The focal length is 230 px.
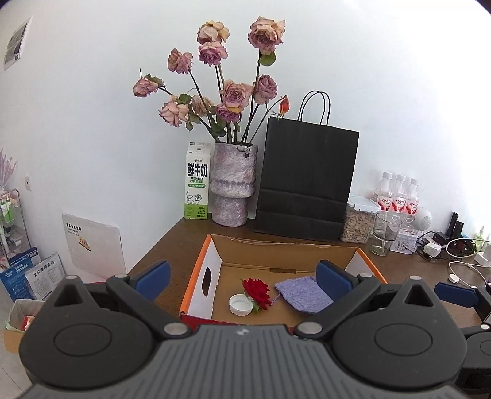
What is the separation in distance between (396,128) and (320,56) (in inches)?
13.43

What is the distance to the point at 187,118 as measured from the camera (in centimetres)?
54.5

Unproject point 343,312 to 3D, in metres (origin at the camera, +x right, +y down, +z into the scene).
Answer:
(0.034, 0.036, 0.066)

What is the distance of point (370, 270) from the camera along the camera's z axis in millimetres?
392

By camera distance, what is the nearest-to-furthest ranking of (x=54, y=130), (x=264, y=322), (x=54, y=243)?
1. (x=264, y=322)
2. (x=54, y=130)
3. (x=54, y=243)

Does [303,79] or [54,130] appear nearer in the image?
[303,79]

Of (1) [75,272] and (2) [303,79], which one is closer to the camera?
(2) [303,79]

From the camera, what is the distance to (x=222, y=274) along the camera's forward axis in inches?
17.68

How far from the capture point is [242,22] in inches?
22.83

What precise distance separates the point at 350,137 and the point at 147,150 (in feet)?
2.201

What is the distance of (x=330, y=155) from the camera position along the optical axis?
0.578 metres

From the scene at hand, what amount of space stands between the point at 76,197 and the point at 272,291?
98.8 centimetres

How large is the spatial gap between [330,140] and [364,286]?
0.561 meters

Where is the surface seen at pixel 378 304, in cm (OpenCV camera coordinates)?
(5.8, 4.3, 8.0)

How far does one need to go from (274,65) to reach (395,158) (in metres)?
0.504

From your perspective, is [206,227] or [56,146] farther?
[56,146]

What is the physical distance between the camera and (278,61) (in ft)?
2.001

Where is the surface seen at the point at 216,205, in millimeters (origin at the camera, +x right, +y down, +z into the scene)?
(-81, 0, 683)

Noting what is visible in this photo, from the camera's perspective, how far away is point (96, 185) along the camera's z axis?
844 millimetres

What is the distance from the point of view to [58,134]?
801 millimetres

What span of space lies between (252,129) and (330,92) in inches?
10.81

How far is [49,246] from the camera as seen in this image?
1039 millimetres

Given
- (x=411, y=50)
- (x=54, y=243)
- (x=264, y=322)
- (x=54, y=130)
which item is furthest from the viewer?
(x=54, y=243)
